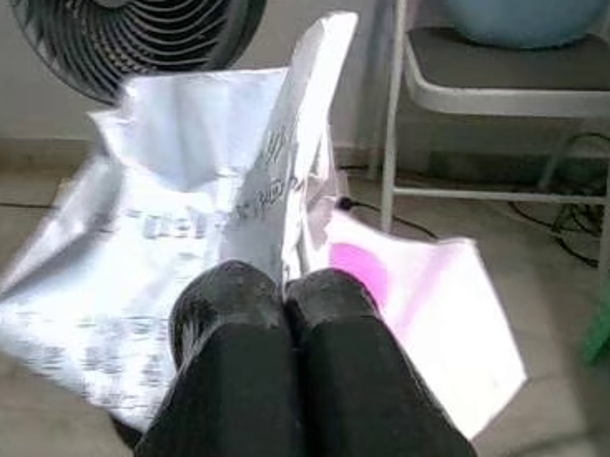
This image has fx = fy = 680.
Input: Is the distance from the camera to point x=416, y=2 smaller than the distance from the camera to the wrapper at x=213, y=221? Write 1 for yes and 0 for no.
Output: 0
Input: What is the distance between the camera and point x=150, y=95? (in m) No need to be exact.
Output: About 0.14 m.
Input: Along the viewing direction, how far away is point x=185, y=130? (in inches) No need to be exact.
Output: 6 in.
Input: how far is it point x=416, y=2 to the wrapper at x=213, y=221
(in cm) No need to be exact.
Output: Best guess: 127 cm.
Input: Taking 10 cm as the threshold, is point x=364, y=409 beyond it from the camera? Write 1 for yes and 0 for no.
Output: 0
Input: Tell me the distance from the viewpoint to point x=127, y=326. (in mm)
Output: Close to 131 mm.
